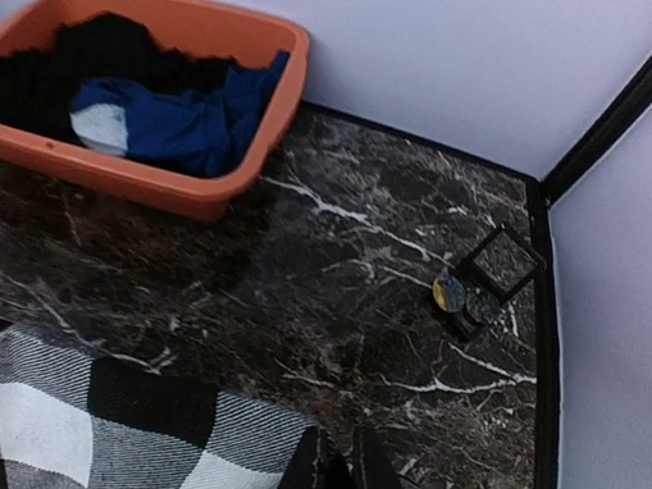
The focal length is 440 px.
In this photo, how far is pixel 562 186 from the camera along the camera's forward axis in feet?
1.965

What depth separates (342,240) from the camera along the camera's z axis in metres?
0.478

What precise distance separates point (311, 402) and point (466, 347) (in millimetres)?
177

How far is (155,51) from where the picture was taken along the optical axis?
1.616ft

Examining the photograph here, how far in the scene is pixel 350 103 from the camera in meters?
0.585

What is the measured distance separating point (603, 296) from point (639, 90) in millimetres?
264

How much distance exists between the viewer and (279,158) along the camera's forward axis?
513mm

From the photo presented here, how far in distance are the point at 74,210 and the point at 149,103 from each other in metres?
0.141

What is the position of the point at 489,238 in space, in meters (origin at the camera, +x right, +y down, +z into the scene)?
(0.177, -0.005, 0.453)

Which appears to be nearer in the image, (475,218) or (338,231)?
(338,231)

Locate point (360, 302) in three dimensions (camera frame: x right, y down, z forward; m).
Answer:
(0.035, 0.059, 0.445)

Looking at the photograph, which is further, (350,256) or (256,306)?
(350,256)

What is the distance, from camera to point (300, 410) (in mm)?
380

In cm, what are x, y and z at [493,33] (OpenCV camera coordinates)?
(19.7, -24.6, 44.9)

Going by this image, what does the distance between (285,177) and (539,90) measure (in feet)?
1.137

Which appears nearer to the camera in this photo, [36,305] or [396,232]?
[36,305]

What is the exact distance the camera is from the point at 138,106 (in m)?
0.413

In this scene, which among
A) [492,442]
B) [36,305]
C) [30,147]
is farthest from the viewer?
[492,442]

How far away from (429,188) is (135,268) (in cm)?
36.0

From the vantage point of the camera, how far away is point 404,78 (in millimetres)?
534

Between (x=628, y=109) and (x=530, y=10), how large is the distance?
188 mm

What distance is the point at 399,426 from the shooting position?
1.276 ft

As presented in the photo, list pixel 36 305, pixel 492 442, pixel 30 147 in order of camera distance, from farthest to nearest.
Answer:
1. pixel 492 442
2. pixel 36 305
3. pixel 30 147
